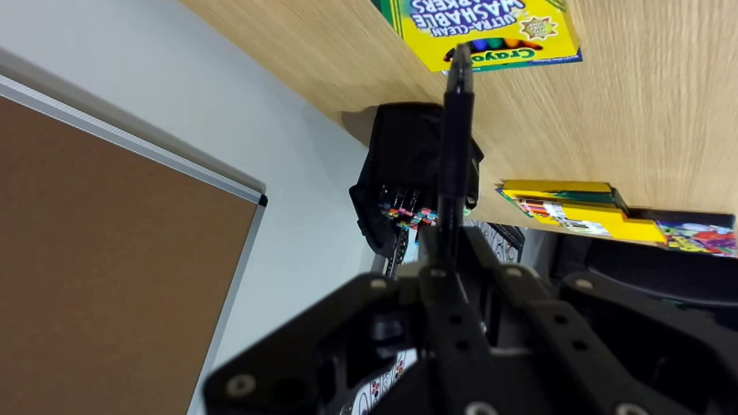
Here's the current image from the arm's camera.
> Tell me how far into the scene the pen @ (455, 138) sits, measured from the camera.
The pen @ (455, 138) sits about 0.152 meters away.
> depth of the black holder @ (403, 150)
Estimated at 0.617 meters.
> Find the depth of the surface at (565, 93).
About 0.486 meters.
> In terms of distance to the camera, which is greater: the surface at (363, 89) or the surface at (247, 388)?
The surface at (363, 89) sits farther back.
